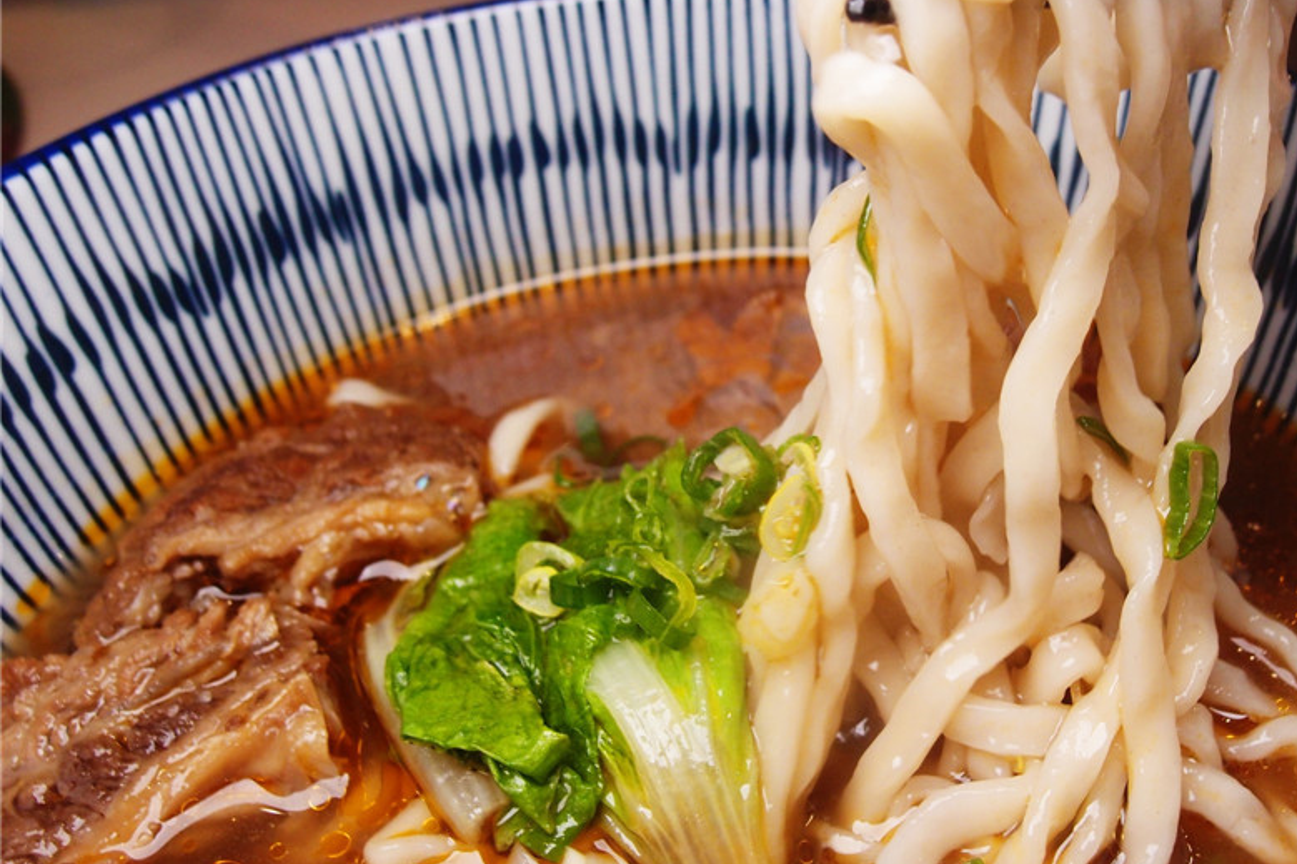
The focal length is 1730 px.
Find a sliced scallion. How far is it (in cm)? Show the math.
Pixel: (1181, 503)
Endpoints: (1179, 558), (1199, 443)
Size in the image = √((1199 - 1179)² + (558 - 443)²) = 117 px
Actual size ≈ 1.8 cm
Distance = focal length · actual size / size in the image = 1730 · 1.8 / 117 = 26.6 cm
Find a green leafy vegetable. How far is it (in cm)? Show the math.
Pixel: (613, 660)
Endpoints: (553, 856), (670, 446)
Size in the image = √((670 - 553)² + (856 - 446)²) = 426 px
Actual size ≈ 6.7 cm
Distance = focal length · actual size / size in the image = 1730 · 6.7 / 426 = 27.2 cm
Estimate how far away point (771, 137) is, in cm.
36.0
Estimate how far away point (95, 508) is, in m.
0.313
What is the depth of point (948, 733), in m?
0.275
